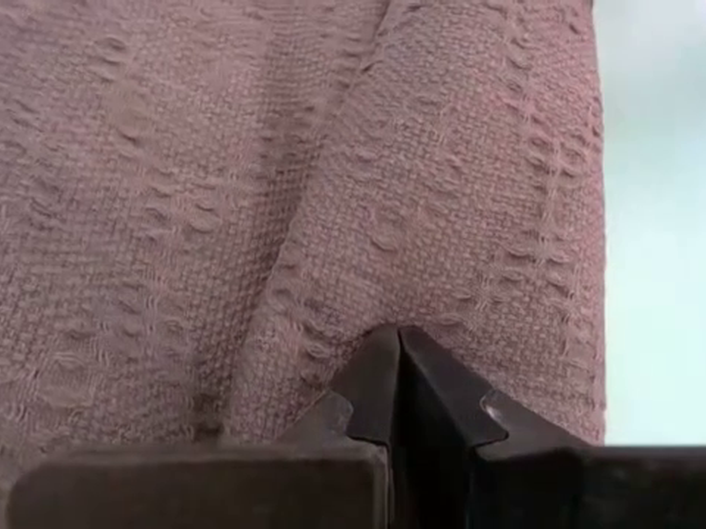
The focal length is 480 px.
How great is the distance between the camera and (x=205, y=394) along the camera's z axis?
12.1 cm

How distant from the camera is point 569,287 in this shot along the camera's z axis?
115mm

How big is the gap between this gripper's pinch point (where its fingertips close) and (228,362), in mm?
45

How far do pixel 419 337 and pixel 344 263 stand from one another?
0.081ft

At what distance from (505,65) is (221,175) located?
0.283 feet

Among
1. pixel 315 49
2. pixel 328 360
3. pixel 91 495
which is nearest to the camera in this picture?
pixel 91 495

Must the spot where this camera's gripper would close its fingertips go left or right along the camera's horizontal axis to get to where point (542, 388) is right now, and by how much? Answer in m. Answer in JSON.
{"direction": "right", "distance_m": 0.033}

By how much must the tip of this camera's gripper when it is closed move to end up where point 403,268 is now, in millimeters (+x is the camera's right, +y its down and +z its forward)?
(2, -19, 1)

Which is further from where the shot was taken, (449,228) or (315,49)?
(315,49)

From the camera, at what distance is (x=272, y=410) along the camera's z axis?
10.1cm

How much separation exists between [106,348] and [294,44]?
113mm

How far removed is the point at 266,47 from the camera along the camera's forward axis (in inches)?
6.35

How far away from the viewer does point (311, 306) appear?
10.7 cm

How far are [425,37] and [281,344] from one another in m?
0.091

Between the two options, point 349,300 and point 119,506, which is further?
point 349,300

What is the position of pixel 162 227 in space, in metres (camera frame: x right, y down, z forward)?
(-0.052, -0.010, 0.131)

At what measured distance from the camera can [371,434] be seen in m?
0.061

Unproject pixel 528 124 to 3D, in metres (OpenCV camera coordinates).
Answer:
(0.047, -0.037, 0.127)

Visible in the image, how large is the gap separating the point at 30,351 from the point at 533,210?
0.128 m

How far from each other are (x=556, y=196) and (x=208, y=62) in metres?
0.114

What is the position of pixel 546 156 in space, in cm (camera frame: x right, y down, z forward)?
(5.1, -2.8, 12.5)

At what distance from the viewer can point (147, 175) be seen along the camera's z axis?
0.135 meters

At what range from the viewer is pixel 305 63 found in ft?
0.516

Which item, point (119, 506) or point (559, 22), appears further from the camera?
point (559, 22)

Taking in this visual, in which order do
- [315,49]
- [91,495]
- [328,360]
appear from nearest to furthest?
[91,495]
[328,360]
[315,49]

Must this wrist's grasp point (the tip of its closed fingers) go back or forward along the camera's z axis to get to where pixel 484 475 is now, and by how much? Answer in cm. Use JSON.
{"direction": "back", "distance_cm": 5.6}

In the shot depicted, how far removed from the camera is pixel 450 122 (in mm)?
123
